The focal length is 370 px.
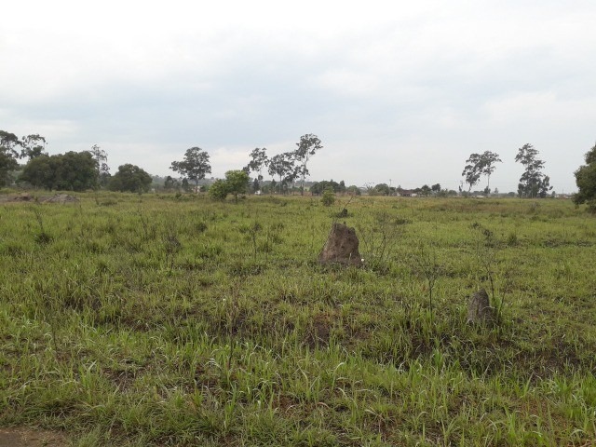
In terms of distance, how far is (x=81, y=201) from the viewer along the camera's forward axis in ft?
83.3

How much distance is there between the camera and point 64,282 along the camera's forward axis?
18.0ft

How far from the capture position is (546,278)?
6.67 metres

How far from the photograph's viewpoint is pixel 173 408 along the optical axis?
2.58 metres

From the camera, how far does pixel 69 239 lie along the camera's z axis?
8656 mm

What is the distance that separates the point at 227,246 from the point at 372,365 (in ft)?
19.5

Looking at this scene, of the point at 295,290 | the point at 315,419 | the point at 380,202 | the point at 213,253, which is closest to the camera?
the point at 315,419

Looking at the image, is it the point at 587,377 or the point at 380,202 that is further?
the point at 380,202

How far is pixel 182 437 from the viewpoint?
2.39 m

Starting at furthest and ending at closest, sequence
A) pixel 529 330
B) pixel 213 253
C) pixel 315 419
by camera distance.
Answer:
pixel 213 253, pixel 529 330, pixel 315 419

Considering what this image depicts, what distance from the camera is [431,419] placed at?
260 centimetres

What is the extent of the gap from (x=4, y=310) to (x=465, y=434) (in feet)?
17.0

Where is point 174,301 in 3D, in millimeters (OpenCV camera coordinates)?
(-1727, 1088, 5133)

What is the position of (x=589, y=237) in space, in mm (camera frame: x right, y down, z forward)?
(9621, 446, 12125)

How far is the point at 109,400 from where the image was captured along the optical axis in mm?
2648

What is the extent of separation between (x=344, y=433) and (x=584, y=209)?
104ft

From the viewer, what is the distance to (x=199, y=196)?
136 feet

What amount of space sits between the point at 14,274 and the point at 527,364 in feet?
24.4

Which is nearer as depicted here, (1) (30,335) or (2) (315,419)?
(2) (315,419)

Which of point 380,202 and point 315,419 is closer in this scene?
point 315,419

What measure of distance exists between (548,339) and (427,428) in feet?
8.75

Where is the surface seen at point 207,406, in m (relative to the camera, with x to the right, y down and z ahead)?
(-0.66, 1.32, 2.65)

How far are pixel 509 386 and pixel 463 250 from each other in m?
6.66
